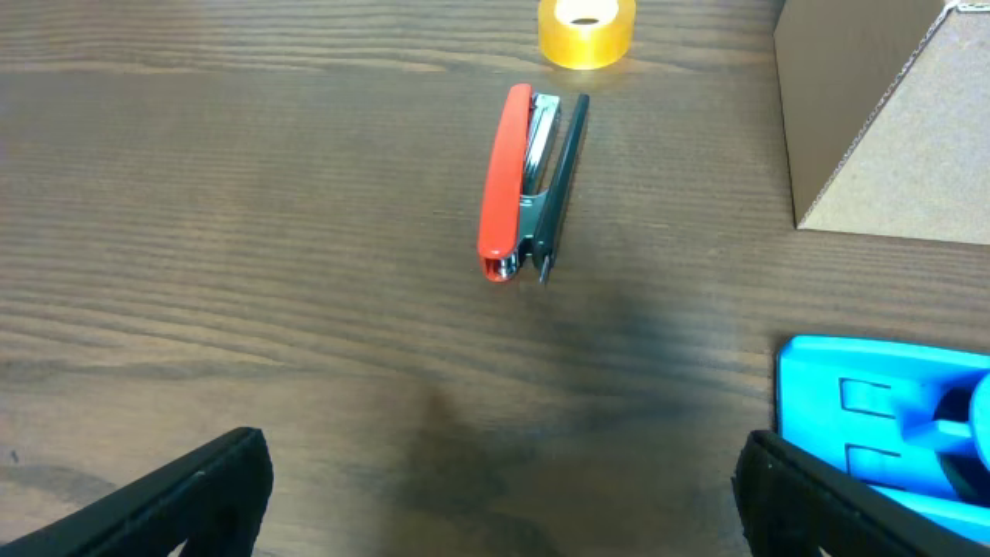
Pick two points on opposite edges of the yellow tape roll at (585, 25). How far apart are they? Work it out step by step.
Actual span ≈ 5.0 cm
Edge pixels: (539, 34), (631, 34)
Span in pixels = 631 - 539 = 92 px
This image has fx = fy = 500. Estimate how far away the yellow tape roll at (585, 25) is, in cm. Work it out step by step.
Depth = focal length · actual span / span in pixels = 500 · 5.0 / 92 = 27.2 cm
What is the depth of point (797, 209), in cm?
21.1
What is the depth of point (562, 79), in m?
0.27
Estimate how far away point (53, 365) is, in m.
0.21
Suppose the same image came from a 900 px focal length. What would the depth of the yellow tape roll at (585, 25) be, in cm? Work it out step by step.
Depth = focal length · actual span / span in pixels = 900 · 5.0 / 92 = 48.9 cm
